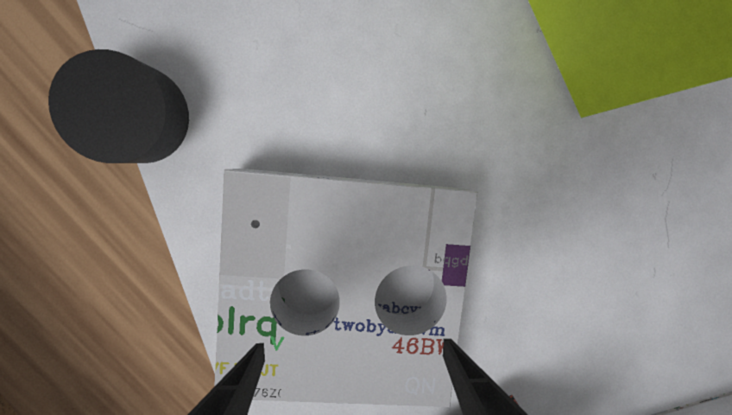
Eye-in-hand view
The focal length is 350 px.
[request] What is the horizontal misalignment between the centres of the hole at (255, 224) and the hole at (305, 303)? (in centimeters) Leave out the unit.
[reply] 4.4
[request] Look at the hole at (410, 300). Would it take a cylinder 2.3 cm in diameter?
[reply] Yes
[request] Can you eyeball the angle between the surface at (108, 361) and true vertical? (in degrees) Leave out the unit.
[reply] 90
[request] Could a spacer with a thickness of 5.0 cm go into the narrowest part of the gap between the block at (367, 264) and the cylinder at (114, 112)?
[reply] No
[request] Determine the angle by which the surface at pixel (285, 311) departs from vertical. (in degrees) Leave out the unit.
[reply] 0
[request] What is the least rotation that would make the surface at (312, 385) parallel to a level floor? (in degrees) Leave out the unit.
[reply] 0
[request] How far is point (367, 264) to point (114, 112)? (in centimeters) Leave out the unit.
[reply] 13.0
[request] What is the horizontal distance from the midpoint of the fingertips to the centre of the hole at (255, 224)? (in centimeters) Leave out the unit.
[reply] 6.3
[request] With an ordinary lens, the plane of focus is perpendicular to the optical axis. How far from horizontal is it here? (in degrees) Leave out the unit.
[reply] 8
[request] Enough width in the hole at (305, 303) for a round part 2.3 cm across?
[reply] Yes
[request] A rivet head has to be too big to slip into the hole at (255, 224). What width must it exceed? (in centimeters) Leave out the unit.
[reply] 0.4
